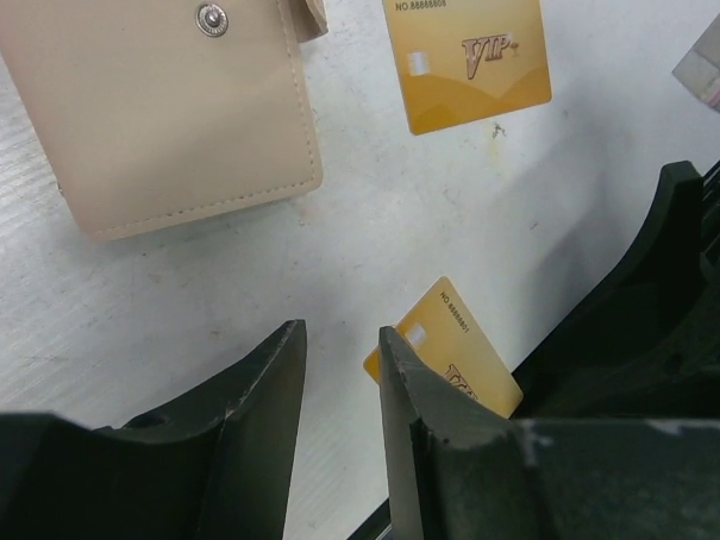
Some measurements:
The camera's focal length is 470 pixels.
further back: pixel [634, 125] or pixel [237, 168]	Pixel [634, 125]
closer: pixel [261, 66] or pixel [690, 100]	Pixel [261, 66]
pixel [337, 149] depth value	17 centimeters
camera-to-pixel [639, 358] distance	18 centimeters
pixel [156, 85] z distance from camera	12 centimeters
